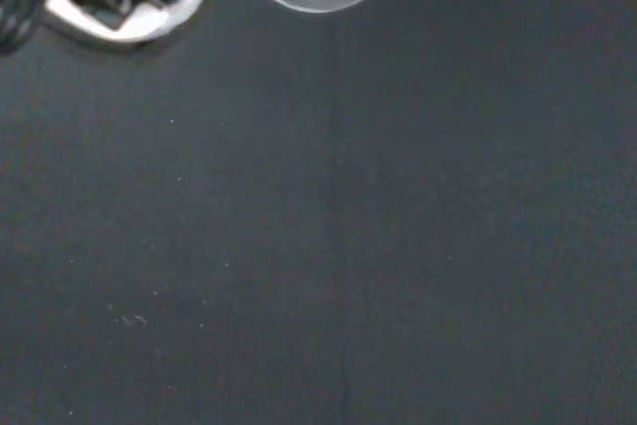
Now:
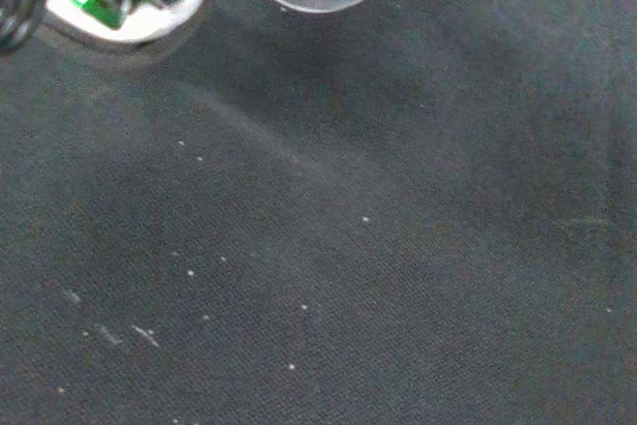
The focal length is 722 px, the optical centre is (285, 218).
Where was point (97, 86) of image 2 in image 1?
[108, 220]
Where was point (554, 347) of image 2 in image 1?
[318, 307]
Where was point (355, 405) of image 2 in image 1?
[233, 337]
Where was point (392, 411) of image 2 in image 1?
[248, 338]
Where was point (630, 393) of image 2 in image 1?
[353, 323]
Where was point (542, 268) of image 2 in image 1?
[310, 275]
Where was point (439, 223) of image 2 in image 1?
[263, 261]
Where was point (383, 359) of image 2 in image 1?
[243, 318]
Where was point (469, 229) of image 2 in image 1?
[276, 262]
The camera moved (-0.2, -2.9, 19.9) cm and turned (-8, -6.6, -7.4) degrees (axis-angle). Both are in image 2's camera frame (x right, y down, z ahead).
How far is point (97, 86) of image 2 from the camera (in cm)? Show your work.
Match in image 1: (108, 220)
Lens distortion: small
Corrected for the turn = (108, 220) rotated by (8, 6.6, 7.4) degrees = (200, 102)
Shift in x = 200 - 97 = 103 px
Pixels from centre = 200 - 285 = -85 px
Depth = (focal length * move right - pixels from centre * move ahead) / shift = (722 * (-0.2) - (-85) * 19.9) / 103 = (-144.4 - (-1691.5)) / 103 = 1547.1 / 103 = 15.0 cm
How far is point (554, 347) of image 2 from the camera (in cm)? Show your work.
Match in image 1: (318, 307)
Lens distortion: small
Corrected for the turn = (318, 307) rotated by (8, 6.6, 7.4) degrees = (396, 215)
Shift in x = 396 - 554 = -158 px
Pixels from centre = 396 - 285 = 111 px
Depth = (focal length * move right - pixels from centre * move ahead) / shift = (722 * (-0.2) - 111 * 19.9) / (-158) = (-144.4 - 2208.9) / (-158) = -2353.3 / (-158) = 14.9 cm
